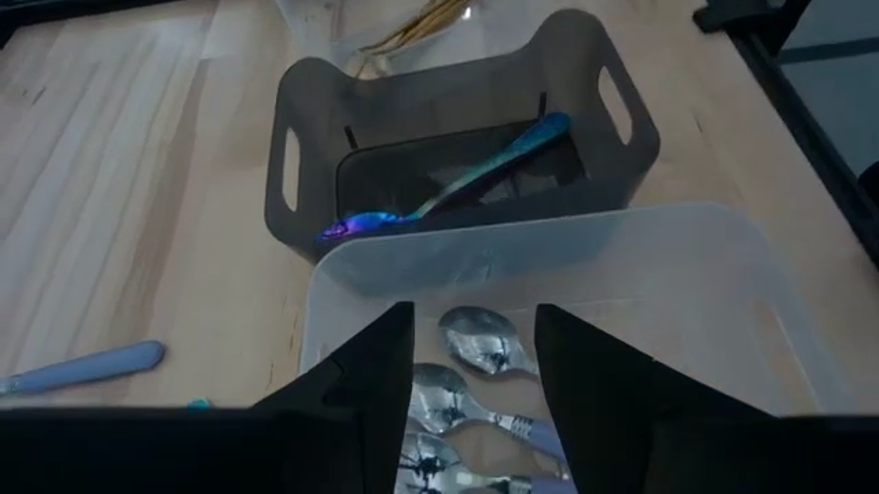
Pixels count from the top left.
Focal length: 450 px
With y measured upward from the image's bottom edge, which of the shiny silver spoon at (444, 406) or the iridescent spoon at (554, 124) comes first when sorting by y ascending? the shiny silver spoon
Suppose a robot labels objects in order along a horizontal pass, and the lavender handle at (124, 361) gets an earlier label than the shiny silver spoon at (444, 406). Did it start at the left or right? left
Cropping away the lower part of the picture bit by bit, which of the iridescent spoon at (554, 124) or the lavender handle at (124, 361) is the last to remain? the iridescent spoon
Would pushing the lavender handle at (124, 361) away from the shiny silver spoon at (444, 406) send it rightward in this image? no
